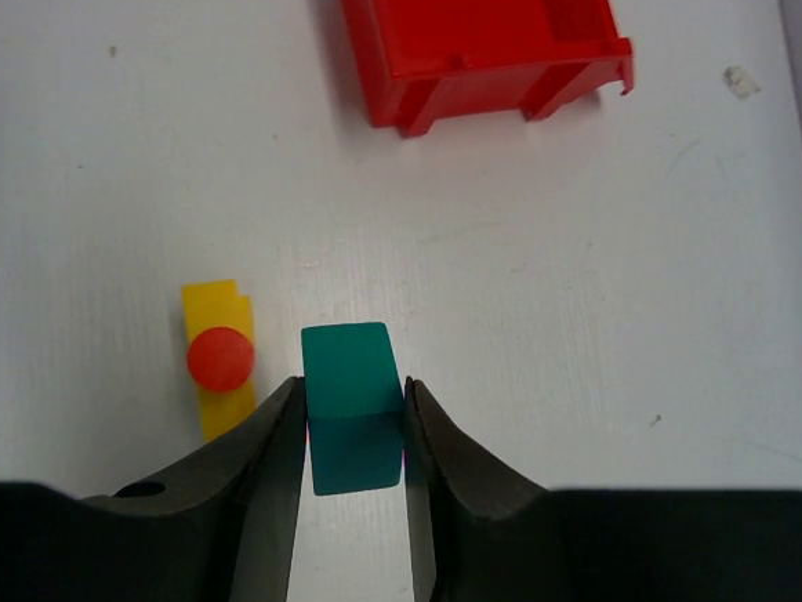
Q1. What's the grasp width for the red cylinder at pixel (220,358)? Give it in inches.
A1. About 0.9 inches

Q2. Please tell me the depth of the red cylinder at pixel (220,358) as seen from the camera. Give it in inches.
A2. About 7.6 inches

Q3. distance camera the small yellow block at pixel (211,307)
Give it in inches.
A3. About 9.7 inches

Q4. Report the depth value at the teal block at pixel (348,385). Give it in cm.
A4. About 14.1 centimeters

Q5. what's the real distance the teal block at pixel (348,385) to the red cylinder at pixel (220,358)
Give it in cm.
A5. About 7.2 centimeters

